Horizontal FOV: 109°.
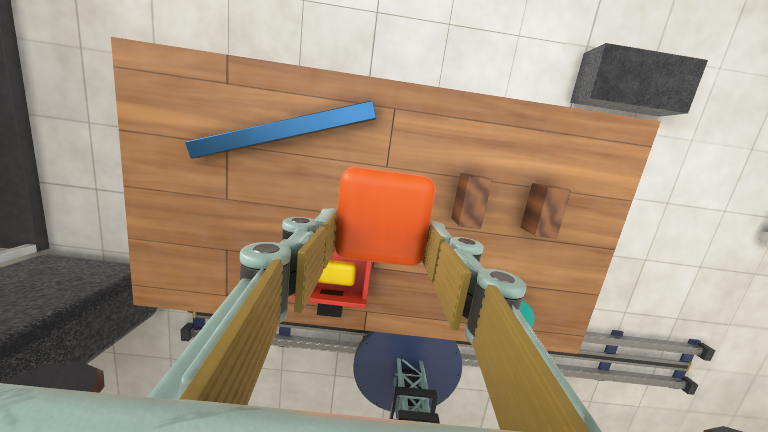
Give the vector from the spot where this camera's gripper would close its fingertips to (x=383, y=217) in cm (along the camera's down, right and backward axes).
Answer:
(-2.0, 0.2, 0.1)

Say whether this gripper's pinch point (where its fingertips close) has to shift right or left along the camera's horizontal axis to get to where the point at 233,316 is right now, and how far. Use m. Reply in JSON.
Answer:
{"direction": "left", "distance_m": 0.040}

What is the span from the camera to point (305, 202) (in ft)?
1.876

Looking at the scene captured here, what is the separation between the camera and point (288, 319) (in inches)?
25.05

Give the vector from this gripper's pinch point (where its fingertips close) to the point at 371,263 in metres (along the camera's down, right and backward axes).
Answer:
(0.076, -0.023, -0.365)

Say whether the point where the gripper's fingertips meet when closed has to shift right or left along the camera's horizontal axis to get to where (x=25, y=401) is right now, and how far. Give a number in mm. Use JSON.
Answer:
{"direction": "left", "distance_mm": 31}

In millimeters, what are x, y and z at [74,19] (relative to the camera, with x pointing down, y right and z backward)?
(-796, -1255, -1127)

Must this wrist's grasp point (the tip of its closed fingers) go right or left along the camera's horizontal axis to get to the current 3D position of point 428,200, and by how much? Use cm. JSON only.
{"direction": "right", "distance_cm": 3.3}

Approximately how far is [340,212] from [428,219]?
6.4cm

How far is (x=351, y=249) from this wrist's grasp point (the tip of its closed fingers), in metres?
0.023

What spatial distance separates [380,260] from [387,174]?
0.064m

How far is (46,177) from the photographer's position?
1276 mm

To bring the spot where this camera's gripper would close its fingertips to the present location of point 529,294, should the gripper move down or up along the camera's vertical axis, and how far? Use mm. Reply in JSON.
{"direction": "down", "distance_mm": 157}

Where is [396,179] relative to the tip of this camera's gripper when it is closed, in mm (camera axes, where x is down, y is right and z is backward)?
(-46, 11, 5)

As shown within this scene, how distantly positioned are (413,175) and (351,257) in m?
0.076

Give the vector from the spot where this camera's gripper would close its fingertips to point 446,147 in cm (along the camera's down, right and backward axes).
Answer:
(-15.6, 12.5, -35.0)

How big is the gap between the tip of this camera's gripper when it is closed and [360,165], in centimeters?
37.9

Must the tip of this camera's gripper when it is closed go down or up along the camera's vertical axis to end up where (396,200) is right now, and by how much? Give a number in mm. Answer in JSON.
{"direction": "up", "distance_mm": 32}

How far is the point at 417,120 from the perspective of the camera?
53.6 cm

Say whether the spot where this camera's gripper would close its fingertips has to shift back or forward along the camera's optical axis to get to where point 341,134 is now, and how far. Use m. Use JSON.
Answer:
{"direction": "forward", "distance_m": 0.342}
